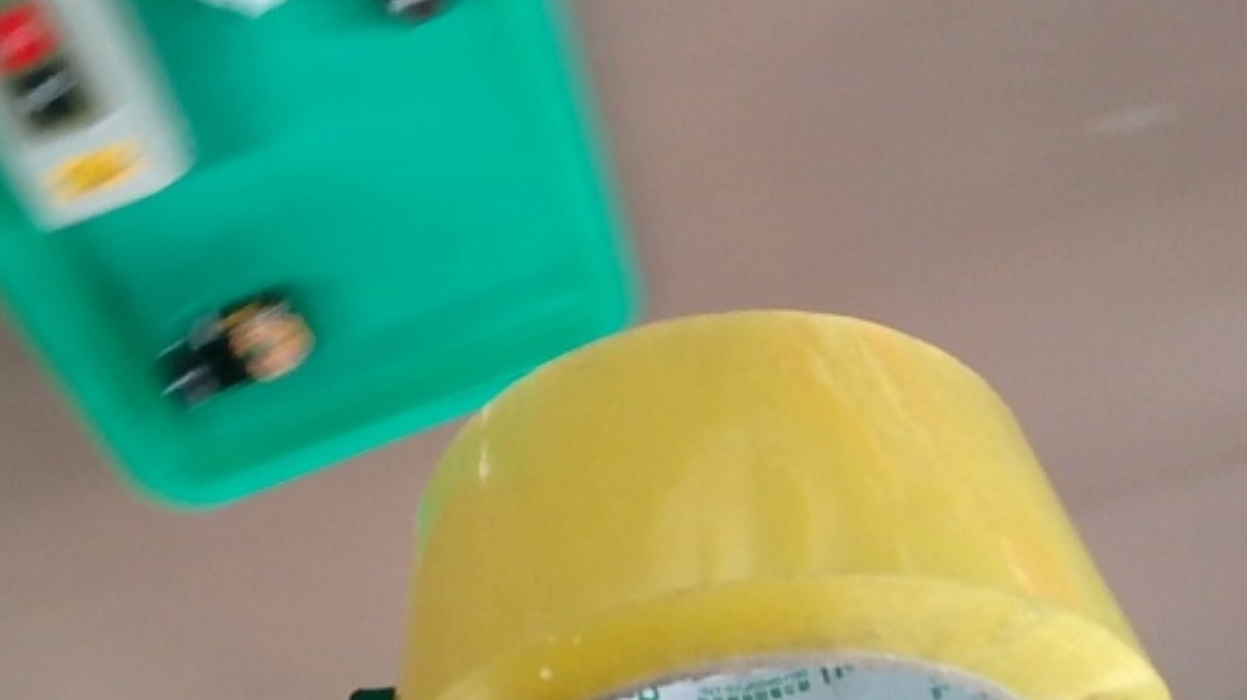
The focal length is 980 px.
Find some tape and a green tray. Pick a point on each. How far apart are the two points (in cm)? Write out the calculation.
Tape: pixel (756, 555), depth ≈ 10.6 cm
Green tray: pixel (400, 176), depth ≈ 45.1 cm
Gap across the image ≈ 13.8 cm
Depth gap = 45.1 − 10.6 = 34.5 cm
Straight-line distance = √(gap across the image² + depth gap²) = √(13.8² + 34.5²) = 37.2 cm
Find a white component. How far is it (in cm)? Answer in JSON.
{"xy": [26, 28], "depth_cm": 34.6}
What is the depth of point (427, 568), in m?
0.14
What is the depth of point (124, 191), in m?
0.38
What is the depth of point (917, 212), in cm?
51.1
